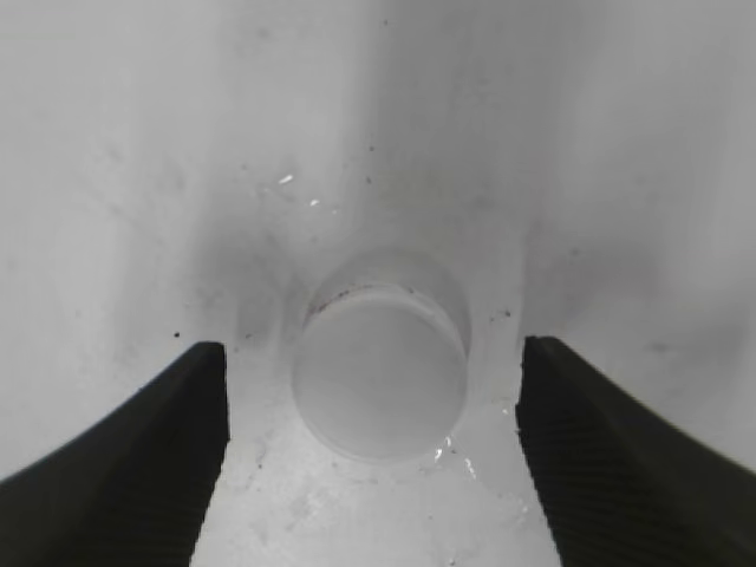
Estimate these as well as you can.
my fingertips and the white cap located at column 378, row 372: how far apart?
Approximately 0.015 metres.
